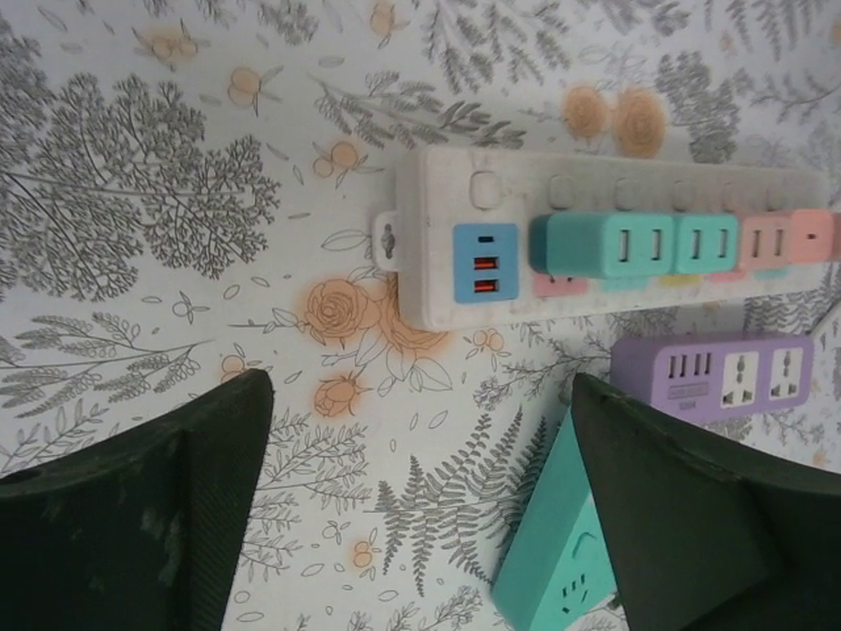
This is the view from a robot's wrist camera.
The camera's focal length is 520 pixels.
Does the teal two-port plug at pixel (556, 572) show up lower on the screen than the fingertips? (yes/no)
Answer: Yes.
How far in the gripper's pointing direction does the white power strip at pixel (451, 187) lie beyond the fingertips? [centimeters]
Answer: I'd say 9.7 cm.
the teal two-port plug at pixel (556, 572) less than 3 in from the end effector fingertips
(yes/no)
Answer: No
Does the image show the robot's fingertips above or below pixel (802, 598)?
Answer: The robot's fingertips appear above pixel (802, 598) in the image.
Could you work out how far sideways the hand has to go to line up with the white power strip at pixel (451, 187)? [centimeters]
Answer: 1.2 cm right.
